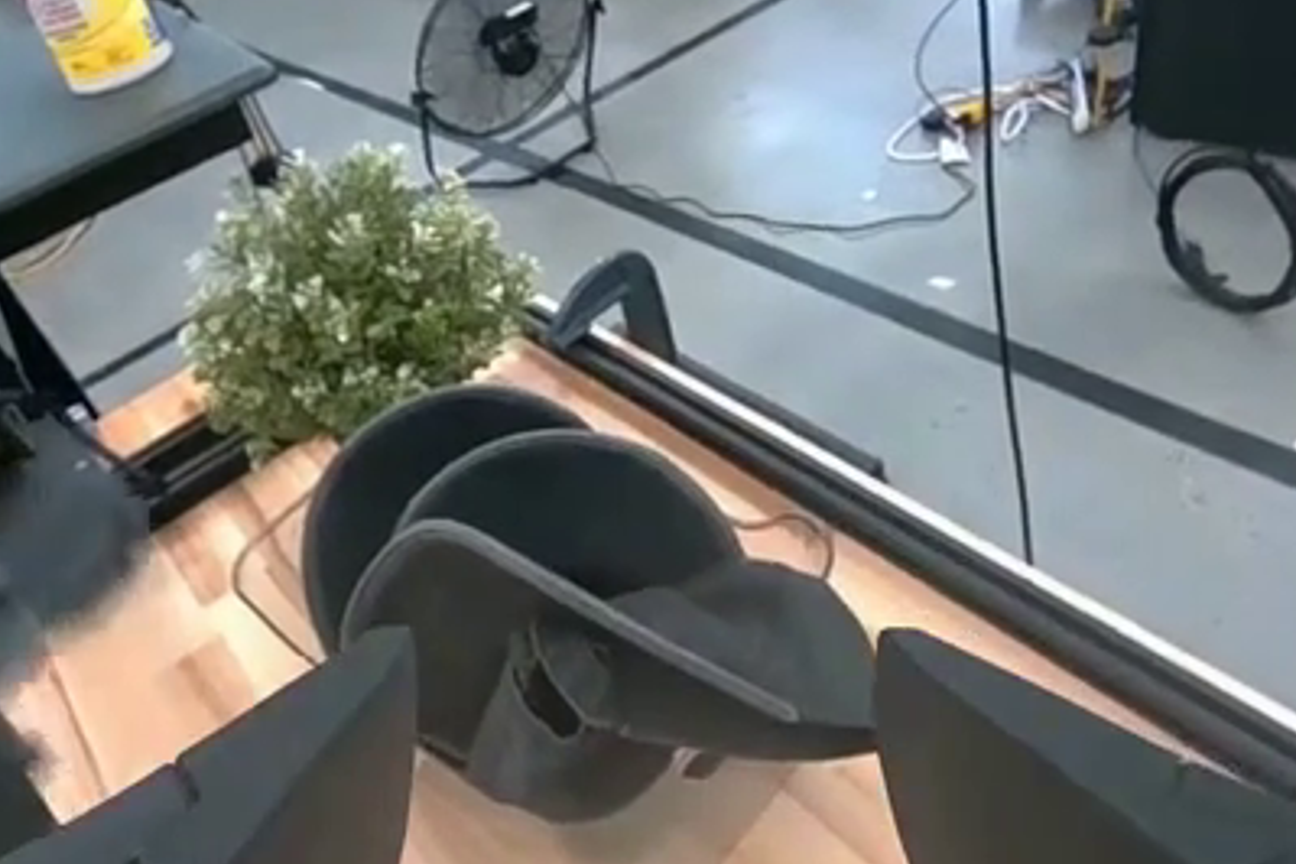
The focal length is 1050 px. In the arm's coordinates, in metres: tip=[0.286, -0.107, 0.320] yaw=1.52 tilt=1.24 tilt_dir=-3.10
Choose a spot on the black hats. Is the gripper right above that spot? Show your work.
Black hats: pixel (566, 605)
Going straight down, the gripper lands: below the picture
Error right in the picture ≈ -0.050 m
Error up in the picture ≈ 0.164 m
Picture right, in the arm's axes = (cos(yaw), sin(yaw)) = (cos(1.52), sin(1.52)) = (0.051, 0.999)
Picture up, in the arm's axes = (-sin(yaw), cos(yaw)) = (-0.999, 0.051)
Move = error right · picture right + error up · picture up = -0.050 · (0.051, 0.999) + 0.164 · (-0.999, 0.051) = (-0.166, -0.042) m
Goal = tip + move = (0.286, -0.107) + (-0.166, -0.042) = (0.120, -0.149) m
Length of the move = √((-0.166)² + (-0.042)²) = 0.171 m
Lined up (within 0.02 m)? 0.171 ≥ 0.02, so no
